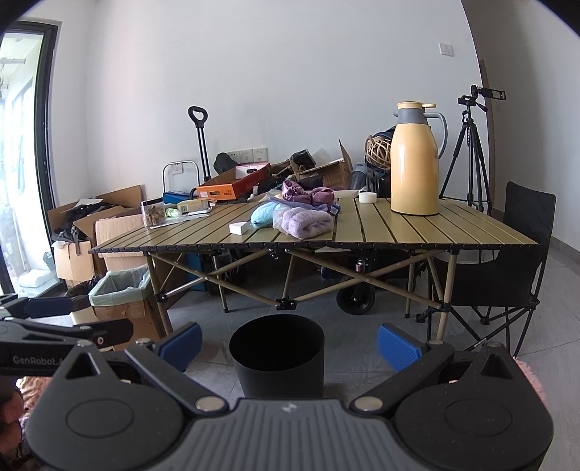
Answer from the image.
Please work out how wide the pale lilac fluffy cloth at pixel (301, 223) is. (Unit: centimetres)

5.9

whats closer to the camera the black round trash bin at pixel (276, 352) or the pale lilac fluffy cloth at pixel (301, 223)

pale lilac fluffy cloth

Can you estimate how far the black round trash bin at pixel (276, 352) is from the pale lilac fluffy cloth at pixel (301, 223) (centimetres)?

39.6

